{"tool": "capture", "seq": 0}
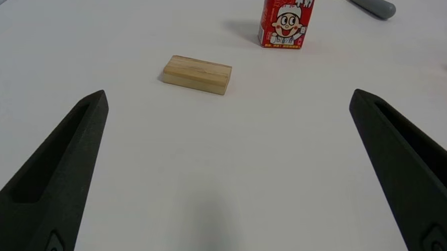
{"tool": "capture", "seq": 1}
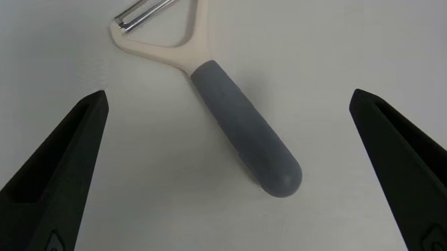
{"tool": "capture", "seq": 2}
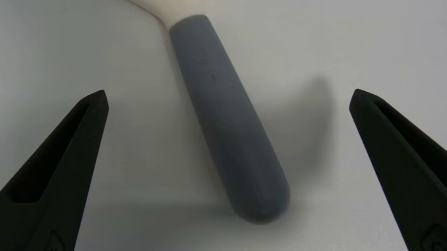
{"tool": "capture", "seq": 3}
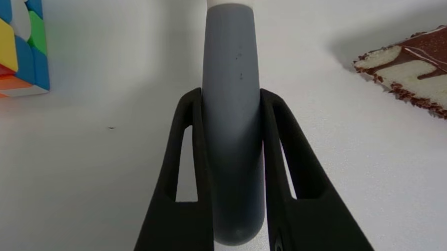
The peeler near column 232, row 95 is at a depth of 0.115 metres.
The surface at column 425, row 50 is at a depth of 0.147 metres.
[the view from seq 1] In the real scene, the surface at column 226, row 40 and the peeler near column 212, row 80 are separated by 0.036 metres, point to point.
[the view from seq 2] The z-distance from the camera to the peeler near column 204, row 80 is 0.129 metres.
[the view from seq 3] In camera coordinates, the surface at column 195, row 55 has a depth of 0.172 metres.
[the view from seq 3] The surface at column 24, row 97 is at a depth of 0.155 metres.
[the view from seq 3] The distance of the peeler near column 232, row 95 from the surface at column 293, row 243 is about 0.060 metres.
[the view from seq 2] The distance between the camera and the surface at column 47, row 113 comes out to 0.140 metres.
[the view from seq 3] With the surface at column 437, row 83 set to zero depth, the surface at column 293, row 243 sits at -0.092 metres.
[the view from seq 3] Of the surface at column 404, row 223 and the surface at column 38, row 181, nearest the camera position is the surface at column 38, row 181.
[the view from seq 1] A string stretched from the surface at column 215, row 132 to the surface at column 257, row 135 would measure 0.032 metres.
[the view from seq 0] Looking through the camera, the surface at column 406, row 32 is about 0.450 metres away.
